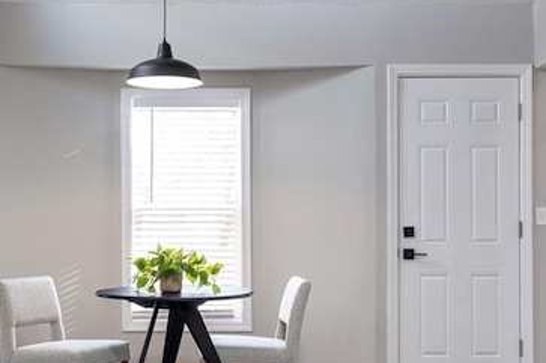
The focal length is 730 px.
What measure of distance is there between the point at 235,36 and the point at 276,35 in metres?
0.27

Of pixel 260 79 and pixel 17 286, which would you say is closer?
pixel 17 286

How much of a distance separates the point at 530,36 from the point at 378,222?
1572mm

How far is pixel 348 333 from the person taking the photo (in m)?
4.81

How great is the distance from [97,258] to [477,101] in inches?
109

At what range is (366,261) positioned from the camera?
15.8 feet

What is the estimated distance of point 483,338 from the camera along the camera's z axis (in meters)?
4.78

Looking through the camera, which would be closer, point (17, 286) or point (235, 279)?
point (17, 286)

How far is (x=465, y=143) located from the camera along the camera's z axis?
4854mm

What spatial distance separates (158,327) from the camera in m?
4.91

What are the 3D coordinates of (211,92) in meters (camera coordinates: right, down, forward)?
(-0.43, -0.61, 5.03)

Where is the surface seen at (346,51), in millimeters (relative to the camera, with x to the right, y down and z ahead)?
(485, -854, 4903)

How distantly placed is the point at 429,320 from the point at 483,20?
200 centimetres

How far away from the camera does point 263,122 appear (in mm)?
5034

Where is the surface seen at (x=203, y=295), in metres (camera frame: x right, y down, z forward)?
(-0.35, 0.58, 3.68)

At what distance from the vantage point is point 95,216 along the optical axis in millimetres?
4945

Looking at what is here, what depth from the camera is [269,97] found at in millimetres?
5049

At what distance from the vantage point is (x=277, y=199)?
4971 millimetres

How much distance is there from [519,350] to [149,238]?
101 inches

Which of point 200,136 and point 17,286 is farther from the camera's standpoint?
point 200,136

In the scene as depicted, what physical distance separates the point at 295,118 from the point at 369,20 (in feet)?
2.63
